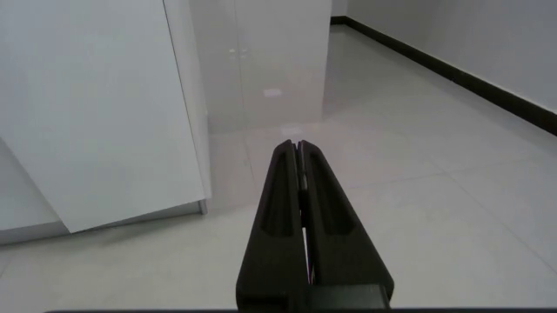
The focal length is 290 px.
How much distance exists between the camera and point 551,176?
1072 millimetres

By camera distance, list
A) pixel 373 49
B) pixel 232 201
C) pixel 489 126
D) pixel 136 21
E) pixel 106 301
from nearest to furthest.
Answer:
pixel 136 21 < pixel 106 301 < pixel 232 201 < pixel 489 126 < pixel 373 49

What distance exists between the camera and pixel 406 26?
6.787ft

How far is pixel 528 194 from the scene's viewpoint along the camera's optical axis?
3.297 ft

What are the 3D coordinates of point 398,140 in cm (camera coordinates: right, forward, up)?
(53.9, 126.2, 8.2)

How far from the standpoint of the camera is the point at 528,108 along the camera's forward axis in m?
1.373

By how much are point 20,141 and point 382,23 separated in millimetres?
2472

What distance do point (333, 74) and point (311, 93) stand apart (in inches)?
20.43

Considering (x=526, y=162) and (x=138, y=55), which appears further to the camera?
(x=526, y=162)

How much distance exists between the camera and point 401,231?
0.894m

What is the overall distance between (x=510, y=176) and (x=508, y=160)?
10.3 centimetres

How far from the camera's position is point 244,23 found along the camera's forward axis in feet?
3.661

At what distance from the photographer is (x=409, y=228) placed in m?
0.905

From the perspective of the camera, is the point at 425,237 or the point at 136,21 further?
the point at 425,237

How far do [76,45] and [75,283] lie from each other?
0.628 metres

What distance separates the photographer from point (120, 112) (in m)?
0.654

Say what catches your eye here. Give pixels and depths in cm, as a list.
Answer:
- ajar door [96, 113]: 64.4 cm

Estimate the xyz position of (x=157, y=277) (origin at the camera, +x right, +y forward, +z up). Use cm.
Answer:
(-33.1, 78.5, -33.0)
